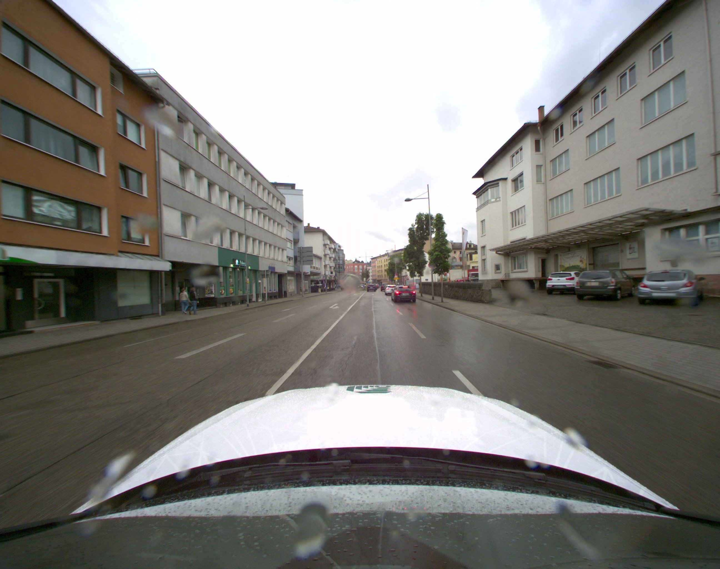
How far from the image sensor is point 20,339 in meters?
9.27

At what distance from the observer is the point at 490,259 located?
36.9 meters

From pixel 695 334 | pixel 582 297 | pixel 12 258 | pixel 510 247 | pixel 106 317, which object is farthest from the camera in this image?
pixel 510 247

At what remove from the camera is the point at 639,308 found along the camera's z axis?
11020mm

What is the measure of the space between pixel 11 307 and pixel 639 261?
35.3 m

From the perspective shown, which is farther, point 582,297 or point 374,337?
point 582,297

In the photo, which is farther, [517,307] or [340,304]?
[340,304]

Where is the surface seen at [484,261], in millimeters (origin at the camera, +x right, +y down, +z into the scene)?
(17478, -3100, 39499)

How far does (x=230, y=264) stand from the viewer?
24.3m

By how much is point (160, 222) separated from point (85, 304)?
605 cm

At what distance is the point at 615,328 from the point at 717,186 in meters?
16.0

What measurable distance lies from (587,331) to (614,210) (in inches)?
818

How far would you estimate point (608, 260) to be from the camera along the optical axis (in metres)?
23.1

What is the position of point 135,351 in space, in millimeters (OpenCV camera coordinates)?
(-6046, 1793, 7094)

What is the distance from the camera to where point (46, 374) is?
537cm

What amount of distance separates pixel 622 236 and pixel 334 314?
22.7 meters

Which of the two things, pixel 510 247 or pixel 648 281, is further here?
pixel 510 247

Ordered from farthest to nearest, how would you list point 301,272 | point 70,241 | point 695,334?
1. point 301,272
2. point 70,241
3. point 695,334

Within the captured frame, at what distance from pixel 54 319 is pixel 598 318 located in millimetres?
22171

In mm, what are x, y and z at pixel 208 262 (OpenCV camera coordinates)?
(-12233, -1589, 21067)

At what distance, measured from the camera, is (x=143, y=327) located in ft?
40.7

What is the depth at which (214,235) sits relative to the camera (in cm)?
2234

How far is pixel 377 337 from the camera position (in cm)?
805
